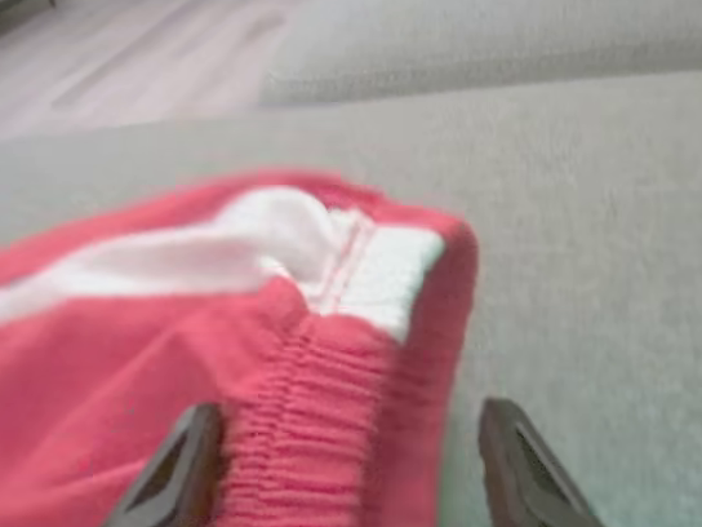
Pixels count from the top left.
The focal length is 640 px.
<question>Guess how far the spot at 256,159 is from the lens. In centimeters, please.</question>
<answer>27.3</answer>
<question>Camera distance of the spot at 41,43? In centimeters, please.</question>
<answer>234.5</answer>
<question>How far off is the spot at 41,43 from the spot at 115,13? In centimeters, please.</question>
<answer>30.2</answer>
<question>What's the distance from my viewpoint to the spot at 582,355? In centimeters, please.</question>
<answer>14.5</answer>
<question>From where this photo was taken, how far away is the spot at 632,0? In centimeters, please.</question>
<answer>46.0</answer>
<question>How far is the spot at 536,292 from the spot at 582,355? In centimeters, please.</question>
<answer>2.6</answer>
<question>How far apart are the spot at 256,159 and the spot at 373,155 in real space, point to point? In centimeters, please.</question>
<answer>5.2</answer>
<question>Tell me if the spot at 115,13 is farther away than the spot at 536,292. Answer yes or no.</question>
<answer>yes</answer>
